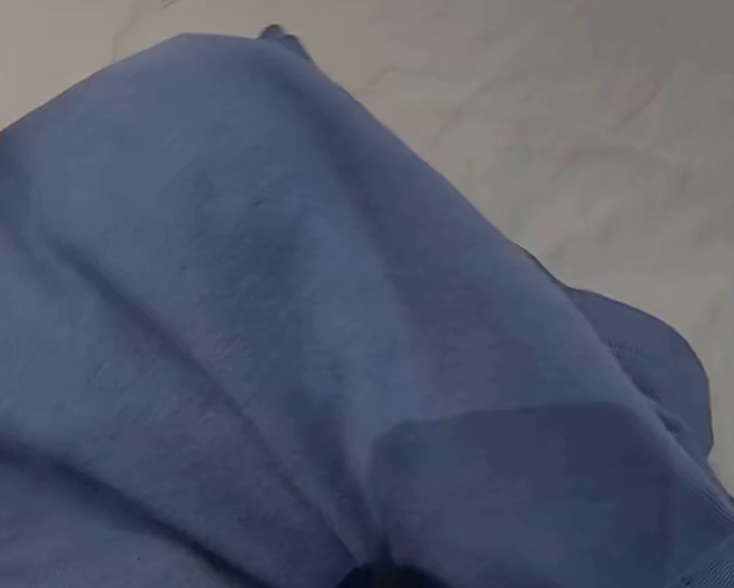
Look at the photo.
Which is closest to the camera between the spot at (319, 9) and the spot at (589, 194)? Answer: spot at (589, 194)
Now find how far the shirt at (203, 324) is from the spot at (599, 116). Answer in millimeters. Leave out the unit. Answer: 172
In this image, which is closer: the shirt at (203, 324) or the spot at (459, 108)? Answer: shirt at (203, 324)
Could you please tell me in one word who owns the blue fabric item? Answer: Unknown
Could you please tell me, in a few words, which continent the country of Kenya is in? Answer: It is in Africa
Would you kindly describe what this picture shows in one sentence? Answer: A blue fabric item, which looks like a piece of clothing, is spread over a pale, slightly wrinkled surface, with a small part of something dark at the bottom edge.
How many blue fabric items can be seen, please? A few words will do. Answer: Just one
